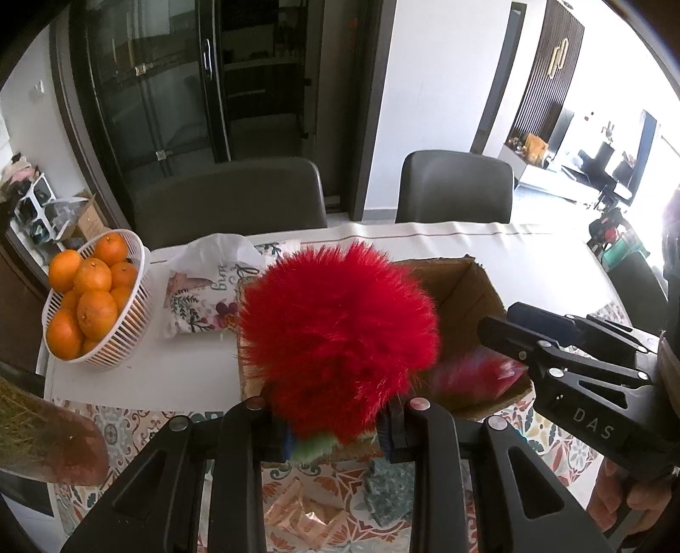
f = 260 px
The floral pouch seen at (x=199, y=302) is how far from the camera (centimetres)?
Looks like 30.4 cm.
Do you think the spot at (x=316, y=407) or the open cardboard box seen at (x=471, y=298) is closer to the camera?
The nearer one is the spot at (x=316, y=407).
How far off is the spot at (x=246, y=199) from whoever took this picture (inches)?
Looks like 16.3 in.
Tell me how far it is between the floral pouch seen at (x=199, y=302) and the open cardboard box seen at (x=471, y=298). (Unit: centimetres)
Somewhere around 32.6 cm.
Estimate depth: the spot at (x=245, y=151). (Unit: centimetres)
About 199.3 cm.
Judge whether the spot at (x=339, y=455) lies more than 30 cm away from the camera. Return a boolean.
False
